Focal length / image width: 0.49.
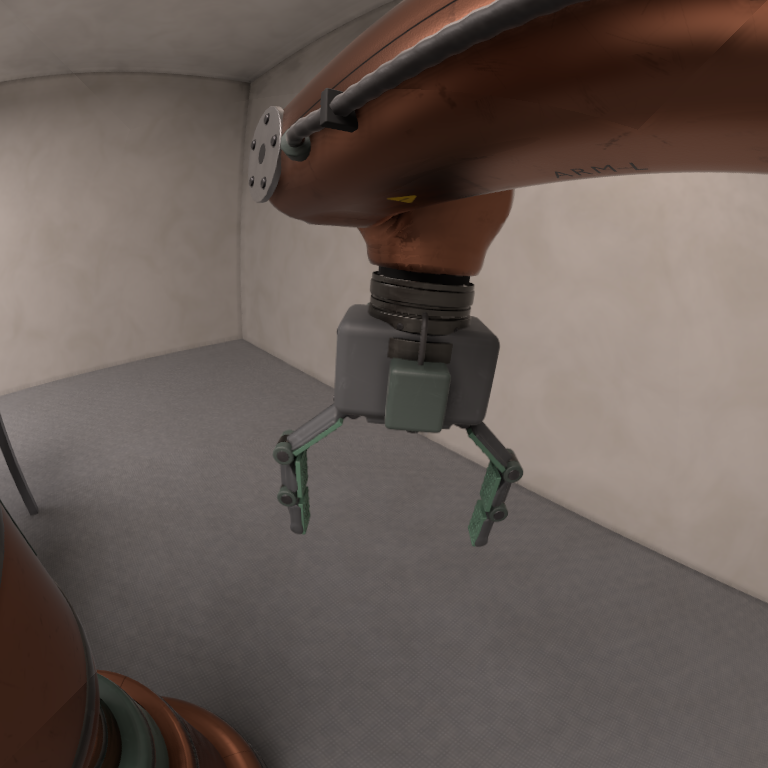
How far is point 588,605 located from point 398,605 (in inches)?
29.24

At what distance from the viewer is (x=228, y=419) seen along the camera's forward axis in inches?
91.35

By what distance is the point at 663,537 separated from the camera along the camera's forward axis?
130.9 centimetres

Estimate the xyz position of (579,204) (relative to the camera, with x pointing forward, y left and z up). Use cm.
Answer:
(131.8, -82.7, 75.9)

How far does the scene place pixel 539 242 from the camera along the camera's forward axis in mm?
1503

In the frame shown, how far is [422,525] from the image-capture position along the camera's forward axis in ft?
5.171

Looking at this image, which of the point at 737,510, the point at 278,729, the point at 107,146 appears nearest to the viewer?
the point at 278,729

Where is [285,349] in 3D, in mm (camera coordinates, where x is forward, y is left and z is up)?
(3333, 896, 314)

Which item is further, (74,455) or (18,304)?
(18,304)

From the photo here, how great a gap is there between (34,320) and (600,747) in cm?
446.6

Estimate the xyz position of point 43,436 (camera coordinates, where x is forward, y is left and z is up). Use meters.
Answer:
(1.804, 2.323, -0.358)

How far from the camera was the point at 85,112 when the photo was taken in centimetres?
194.7

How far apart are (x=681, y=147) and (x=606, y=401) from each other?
5.480 ft

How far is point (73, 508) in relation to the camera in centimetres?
133.0

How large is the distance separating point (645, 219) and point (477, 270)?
4.819 feet

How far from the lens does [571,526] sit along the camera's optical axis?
1.559 meters

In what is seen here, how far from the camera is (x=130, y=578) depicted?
108.4 centimetres

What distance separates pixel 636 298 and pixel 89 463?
9.386 ft

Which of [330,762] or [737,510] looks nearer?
[330,762]

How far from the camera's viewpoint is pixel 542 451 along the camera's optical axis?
173.5cm

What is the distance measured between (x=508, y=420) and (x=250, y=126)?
143.98 inches

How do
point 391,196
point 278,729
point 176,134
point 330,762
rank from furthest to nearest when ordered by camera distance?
1. point 176,134
2. point 278,729
3. point 330,762
4. point 391,196

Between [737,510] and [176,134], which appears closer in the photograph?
[737,510]
